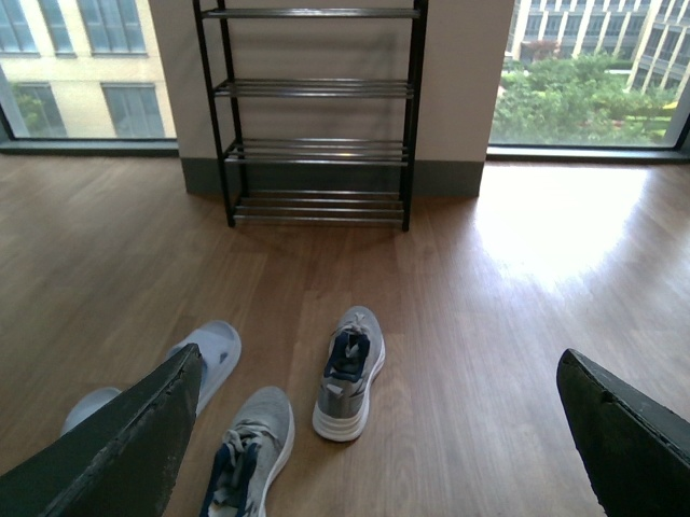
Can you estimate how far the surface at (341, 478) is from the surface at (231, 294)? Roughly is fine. 471 millimeters
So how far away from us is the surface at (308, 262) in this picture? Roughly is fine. 1031 millimeters
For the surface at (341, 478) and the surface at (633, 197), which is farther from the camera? the surface at (633, 197)
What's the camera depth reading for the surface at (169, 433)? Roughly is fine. 84 millimeters
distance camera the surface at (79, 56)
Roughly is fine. 1619 millimeters
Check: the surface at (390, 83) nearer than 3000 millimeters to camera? yes
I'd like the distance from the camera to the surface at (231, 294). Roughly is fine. 925 millimeters
